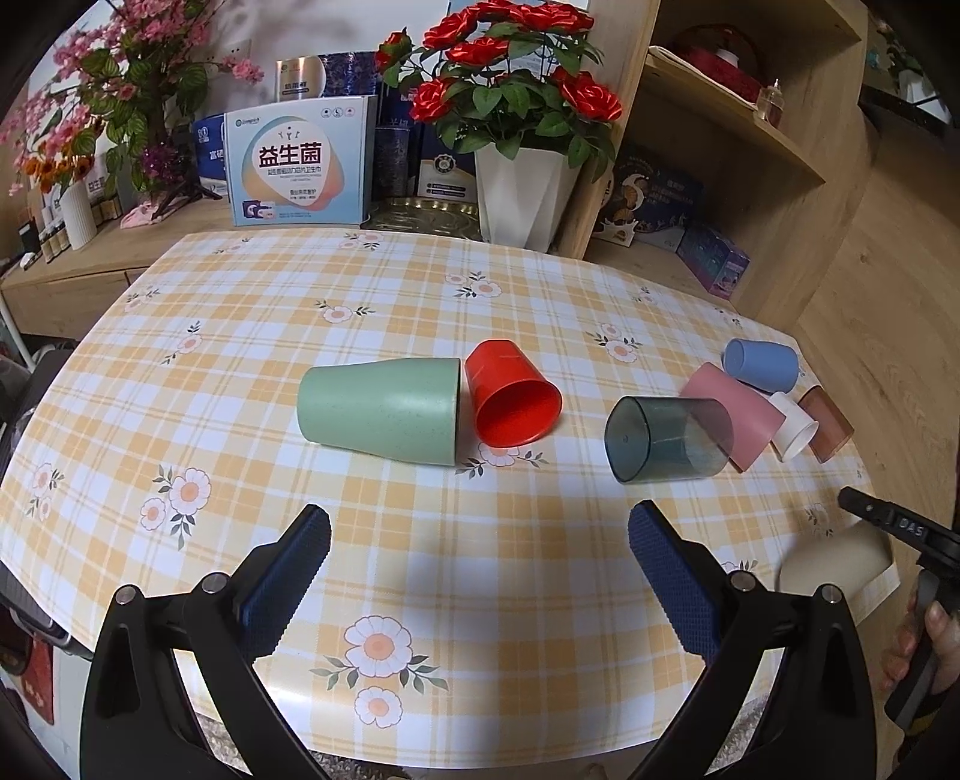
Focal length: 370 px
If a sonar at the camera pinged, whose echo would come back first, the shiny red plastic cup @ (518,407) or the faceted white vase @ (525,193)? Return JSON. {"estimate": "the shiny red plastic cup"}
A laser rangefinder at the camera fires one pulse that strikes both the faceted white vase and the matte green cup @ (395,410). Does the reflection off the faceted white vase come back earlier? Return JSON. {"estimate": "no"}
Suppose the photo fades out column by column, beginning on the left. Is the blue box @ (298,161) gone before the middle of the picture? Return JSON. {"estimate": "yes"}
With y growing downward, would a filter keeping objects whose y is smaller than the y of the matte green cup @ (395,410) keep the faceted white vase? Return JSON. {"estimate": "yes"}
After rotating the image 180 degrees, would the faceted white vase be shown higher than the shiny red plastic cup @ (518,407)? Return JSON. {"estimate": "no"}
